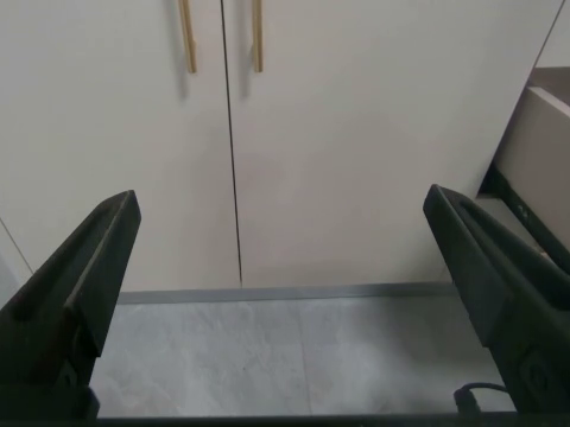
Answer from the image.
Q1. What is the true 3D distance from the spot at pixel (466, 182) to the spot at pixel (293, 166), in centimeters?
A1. 28.1 cm

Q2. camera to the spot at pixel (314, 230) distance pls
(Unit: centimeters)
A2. 68.1 cm

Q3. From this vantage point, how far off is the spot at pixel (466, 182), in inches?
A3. 25.2 in

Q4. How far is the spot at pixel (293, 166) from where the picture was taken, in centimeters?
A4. 58.9 cm

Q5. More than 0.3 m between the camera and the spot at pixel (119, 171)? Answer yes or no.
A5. Yes

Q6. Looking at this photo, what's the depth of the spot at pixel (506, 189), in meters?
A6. 0.617 m

